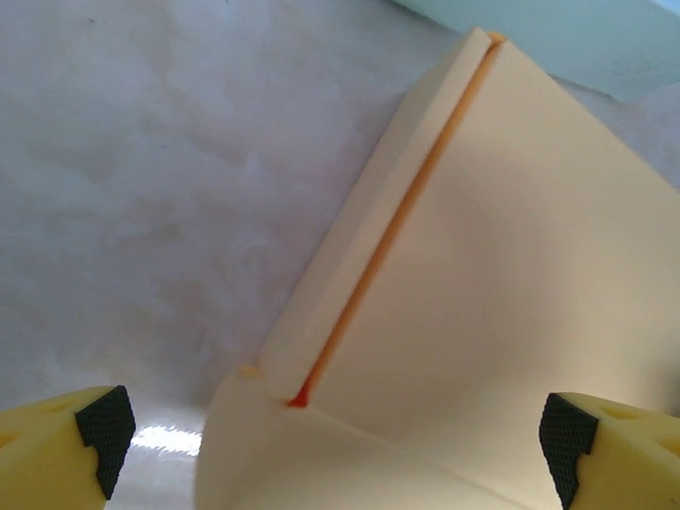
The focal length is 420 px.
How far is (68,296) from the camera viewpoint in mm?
114

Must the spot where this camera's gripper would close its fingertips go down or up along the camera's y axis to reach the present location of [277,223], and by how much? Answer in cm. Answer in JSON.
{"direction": "up", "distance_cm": 4.5}

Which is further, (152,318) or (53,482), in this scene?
(152,318)

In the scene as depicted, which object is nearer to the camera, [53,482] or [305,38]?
[53,482]

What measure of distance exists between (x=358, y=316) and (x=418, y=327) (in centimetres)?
1.6

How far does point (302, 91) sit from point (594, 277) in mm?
102

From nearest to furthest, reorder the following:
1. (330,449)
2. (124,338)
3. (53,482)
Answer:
(53,482) → (330,449) → (124,338)

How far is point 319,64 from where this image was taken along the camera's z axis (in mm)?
131

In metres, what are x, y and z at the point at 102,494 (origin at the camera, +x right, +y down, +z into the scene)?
(-0.047, 0.048, 0.085)

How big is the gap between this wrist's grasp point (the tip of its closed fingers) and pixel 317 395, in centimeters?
0.6

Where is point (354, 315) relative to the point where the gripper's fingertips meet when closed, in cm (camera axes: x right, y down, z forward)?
(0.4, -2.1, 0.2)

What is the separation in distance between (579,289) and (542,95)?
5.4 centimetres

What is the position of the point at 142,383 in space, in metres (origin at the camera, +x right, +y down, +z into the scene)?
(-0.055, 0.036, 0.120)

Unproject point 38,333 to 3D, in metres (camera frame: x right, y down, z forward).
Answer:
(-0.080, 0.020, 0.112)

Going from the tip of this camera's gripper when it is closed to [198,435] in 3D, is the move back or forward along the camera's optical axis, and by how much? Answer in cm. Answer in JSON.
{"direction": "forward", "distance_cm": 3.1}

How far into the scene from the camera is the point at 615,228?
0.118 metres

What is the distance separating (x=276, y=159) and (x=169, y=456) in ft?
0.310

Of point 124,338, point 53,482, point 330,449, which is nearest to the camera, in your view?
point 53,482

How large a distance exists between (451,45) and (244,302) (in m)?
0.112

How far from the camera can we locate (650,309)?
0.410 ft

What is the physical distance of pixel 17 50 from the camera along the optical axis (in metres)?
0.108

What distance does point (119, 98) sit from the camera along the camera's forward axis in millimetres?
115

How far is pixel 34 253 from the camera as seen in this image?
111 millimetres

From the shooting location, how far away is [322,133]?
0.132m

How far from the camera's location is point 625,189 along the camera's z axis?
0.386ft
